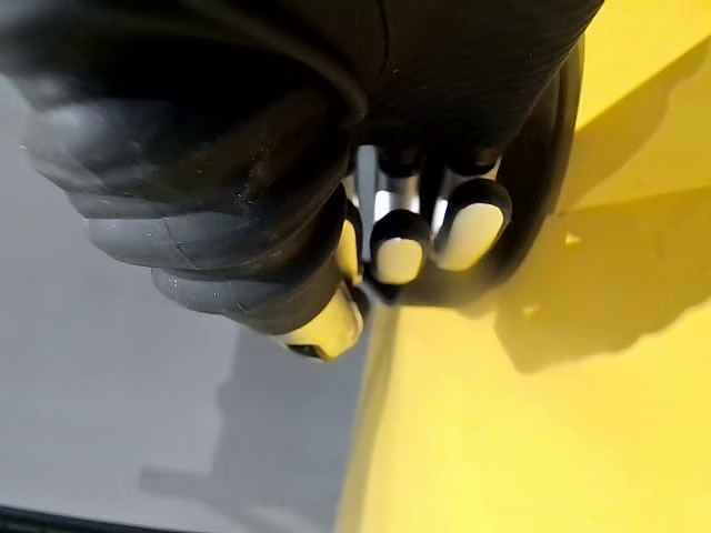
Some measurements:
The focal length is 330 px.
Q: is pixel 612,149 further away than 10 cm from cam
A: Yep.
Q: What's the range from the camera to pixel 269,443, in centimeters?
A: 57.0
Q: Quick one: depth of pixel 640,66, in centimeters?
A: 11.7
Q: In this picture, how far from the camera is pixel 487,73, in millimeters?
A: 62
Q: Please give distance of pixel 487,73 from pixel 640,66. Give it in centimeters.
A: 10.3
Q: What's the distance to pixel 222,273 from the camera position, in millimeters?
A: 68
